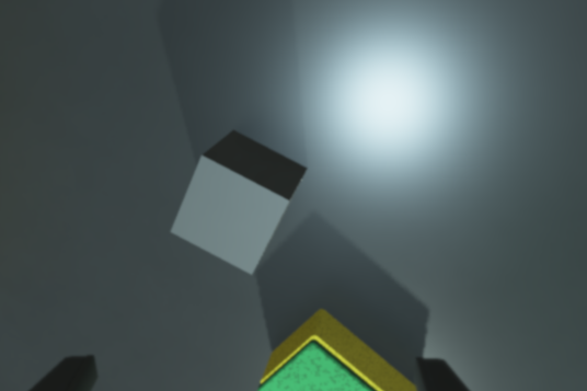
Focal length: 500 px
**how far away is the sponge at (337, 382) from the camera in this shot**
Approx. 301 mm.

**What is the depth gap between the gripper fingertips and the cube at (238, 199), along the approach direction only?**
Approx. 152 mm.

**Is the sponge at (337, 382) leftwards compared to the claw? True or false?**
False.

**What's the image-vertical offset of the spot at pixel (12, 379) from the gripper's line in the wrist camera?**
Down by 235 mm.

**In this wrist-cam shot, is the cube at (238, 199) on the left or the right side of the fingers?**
Left.

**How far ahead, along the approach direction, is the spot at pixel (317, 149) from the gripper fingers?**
Approx. 195 mm.

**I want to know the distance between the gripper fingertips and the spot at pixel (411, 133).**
Approx. 198 mm.

